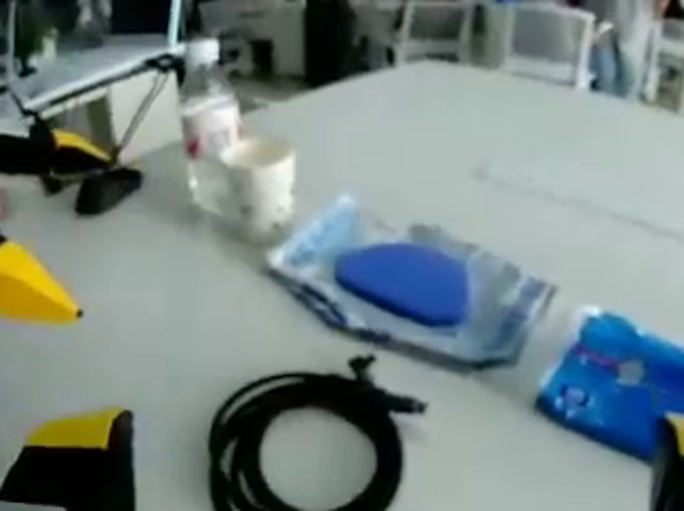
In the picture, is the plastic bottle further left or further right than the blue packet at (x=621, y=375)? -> left
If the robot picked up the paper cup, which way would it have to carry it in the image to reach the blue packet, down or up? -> down
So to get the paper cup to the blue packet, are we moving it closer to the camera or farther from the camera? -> closer
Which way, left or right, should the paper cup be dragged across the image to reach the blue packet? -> right
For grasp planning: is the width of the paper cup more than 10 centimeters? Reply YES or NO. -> NO.
